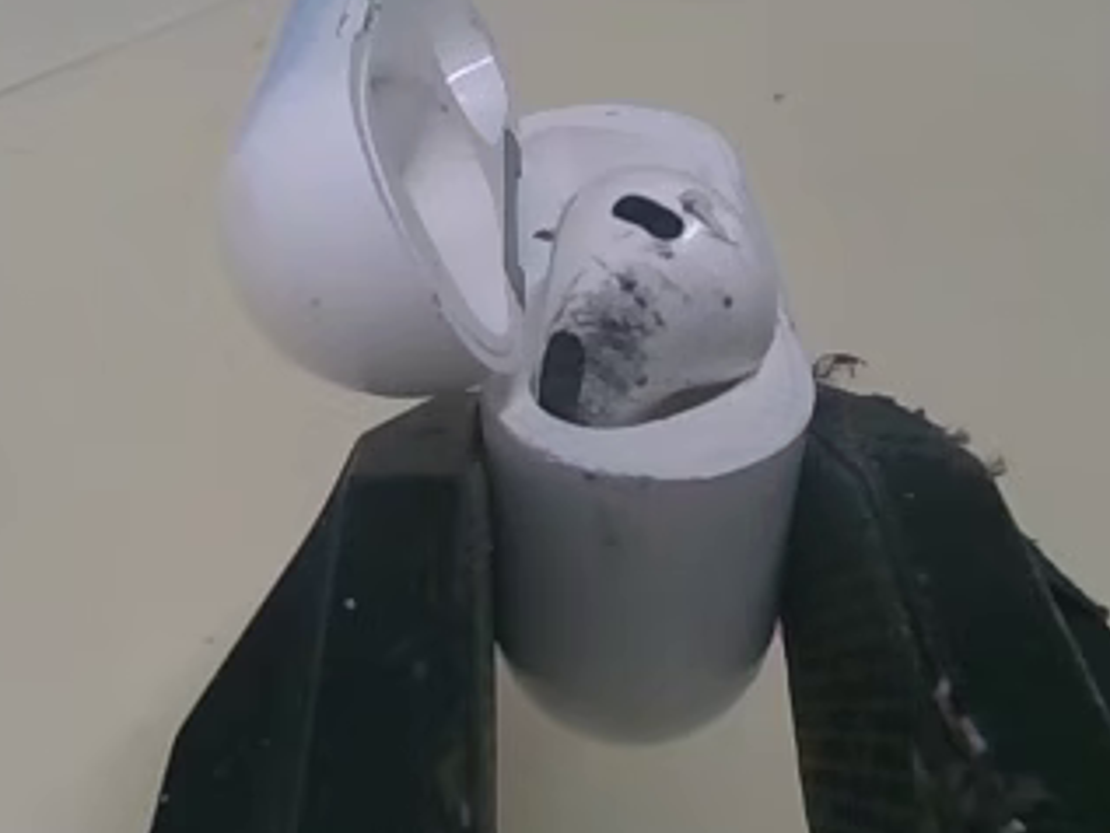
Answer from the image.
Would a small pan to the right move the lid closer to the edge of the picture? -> yes
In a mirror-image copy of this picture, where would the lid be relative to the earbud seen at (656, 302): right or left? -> right
